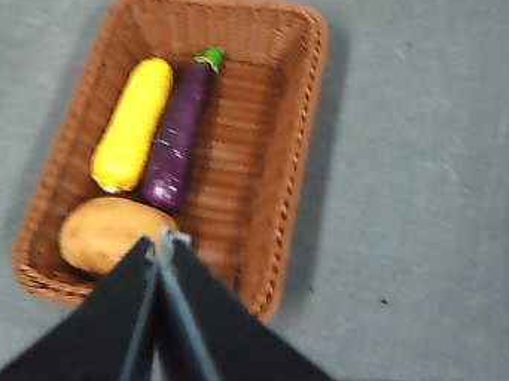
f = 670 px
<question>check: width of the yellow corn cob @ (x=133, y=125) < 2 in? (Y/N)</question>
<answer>Y.</answer>
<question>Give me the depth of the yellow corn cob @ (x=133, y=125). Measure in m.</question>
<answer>0.54 m.</answer>
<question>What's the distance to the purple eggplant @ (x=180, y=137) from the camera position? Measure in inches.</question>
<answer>21 in.</answer>
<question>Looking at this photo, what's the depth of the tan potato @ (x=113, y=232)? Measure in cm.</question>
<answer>48 cm.</answer>
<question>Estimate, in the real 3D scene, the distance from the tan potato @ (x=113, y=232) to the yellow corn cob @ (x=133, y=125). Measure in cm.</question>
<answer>10 cm.</answer>
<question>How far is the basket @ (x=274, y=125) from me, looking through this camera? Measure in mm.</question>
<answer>568 mm.</answer>
